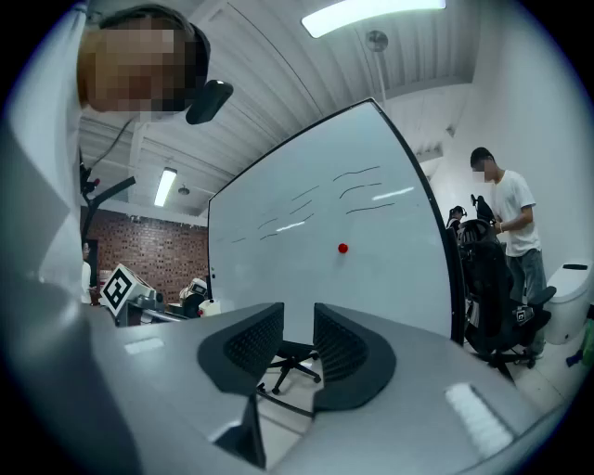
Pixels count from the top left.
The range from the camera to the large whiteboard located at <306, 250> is 47.8 cm.
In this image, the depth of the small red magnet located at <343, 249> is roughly 40.8 cm.
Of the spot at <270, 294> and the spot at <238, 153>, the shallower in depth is the spot at <270, 294>.
